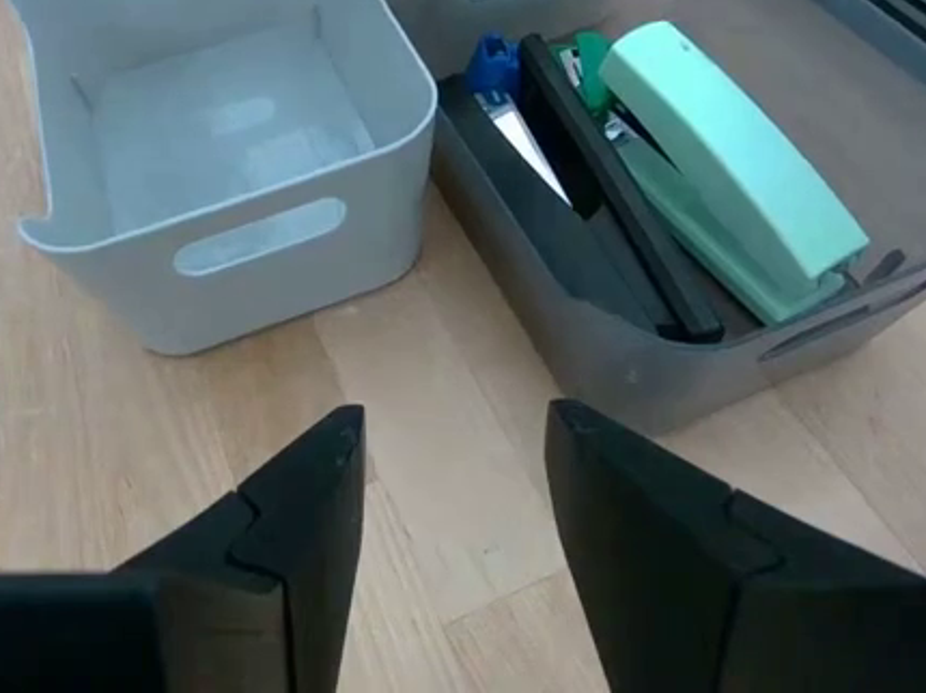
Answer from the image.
Should a hand pushing the mint-green stapler at (x=759, y=218) toward the gripper rest on its left side, camera's view?
no
If this photo were printed on thin paper and viewed from the back against a light, which side would the mint-green stapler at (x=759, y=218) be on, left or right?
left
